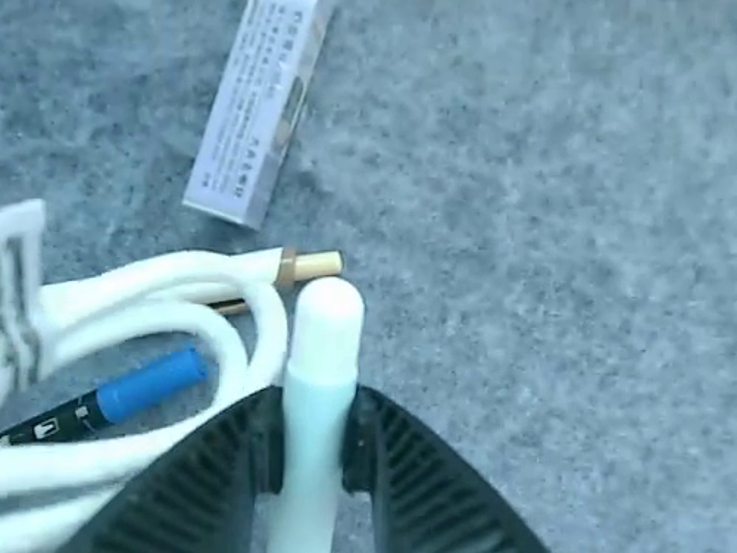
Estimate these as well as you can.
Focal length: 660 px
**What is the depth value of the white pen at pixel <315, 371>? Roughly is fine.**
roughly 0.12 metres

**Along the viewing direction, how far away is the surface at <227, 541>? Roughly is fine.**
roughly 0.09 metres

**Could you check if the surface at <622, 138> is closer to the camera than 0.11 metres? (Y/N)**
N

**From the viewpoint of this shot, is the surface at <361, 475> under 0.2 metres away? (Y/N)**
Y

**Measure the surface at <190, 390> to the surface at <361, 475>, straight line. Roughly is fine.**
roughly 0.07 metres

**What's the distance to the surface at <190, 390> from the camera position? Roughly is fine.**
roughly 0.17 metres

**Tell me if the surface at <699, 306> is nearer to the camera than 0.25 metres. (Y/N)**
Y

